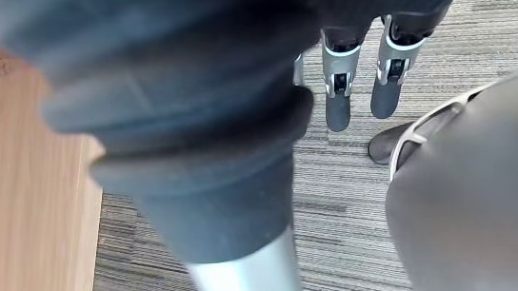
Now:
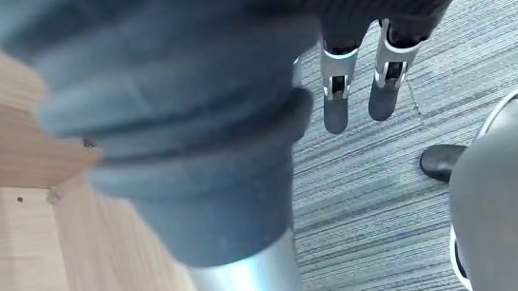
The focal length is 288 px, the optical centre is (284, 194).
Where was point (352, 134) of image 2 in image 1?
hidden
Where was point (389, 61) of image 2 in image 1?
on the gripper
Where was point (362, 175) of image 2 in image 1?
hidden
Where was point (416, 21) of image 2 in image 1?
on the gripper
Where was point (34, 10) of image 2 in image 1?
on the gripper
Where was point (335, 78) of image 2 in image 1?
on the gripper
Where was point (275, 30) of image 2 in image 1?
on the gripper
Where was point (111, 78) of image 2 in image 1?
on the gripper
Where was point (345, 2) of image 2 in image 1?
on the gripper
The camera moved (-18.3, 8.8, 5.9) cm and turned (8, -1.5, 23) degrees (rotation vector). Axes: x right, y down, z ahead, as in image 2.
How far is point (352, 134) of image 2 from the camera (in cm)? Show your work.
Same point in image 1: hidden, so can't triangulate
Depth ≈ 59.2 cm
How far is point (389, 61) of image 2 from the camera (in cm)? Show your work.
Same point in image 1: it moves with the camera, so can't triangulate
Depth ≈ 12.9 cm
